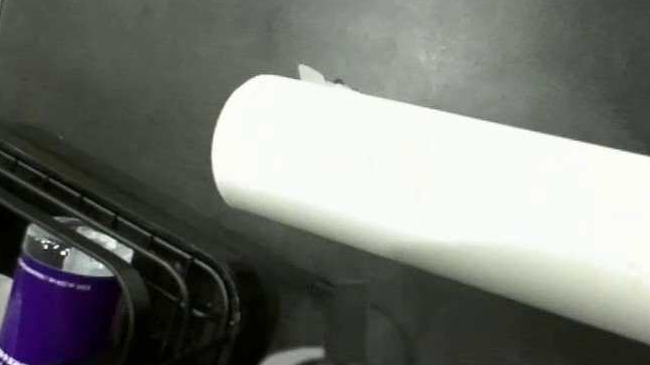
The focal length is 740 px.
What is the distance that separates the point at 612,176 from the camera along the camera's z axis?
0.244 metres

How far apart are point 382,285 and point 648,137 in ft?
0.460

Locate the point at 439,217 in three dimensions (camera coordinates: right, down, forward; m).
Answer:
(0.042, 0.013, 0.267)

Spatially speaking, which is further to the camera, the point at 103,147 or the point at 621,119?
the point at 103,147

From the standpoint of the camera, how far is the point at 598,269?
0.237 metres

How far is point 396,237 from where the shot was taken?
11.07 inches

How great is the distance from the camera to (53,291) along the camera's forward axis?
1.112 feet

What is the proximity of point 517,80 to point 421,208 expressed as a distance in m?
0.093

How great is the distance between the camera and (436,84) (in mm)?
347

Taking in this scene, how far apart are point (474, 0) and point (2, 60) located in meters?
0.325

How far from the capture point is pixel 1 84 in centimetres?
50.8

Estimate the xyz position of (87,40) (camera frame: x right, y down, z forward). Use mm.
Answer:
(-142, -85, 469)

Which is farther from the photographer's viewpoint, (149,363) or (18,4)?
(18,4)

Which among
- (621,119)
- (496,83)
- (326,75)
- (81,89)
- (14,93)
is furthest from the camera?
(14,93)

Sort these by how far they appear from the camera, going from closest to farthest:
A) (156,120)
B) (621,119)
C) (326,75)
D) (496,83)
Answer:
(621,119) < (496,83) < (326,75) < (156,120)

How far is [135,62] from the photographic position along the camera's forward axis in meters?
0.447

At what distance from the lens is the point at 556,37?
1.045 feet

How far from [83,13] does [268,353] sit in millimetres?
239

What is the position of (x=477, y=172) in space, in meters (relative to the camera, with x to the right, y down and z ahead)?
(0.055, -0.003, 0.262)

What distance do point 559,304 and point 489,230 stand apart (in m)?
0.036

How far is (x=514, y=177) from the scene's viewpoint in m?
0.256

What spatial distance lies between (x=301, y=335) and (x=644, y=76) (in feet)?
0.677

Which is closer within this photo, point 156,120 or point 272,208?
point 272,208
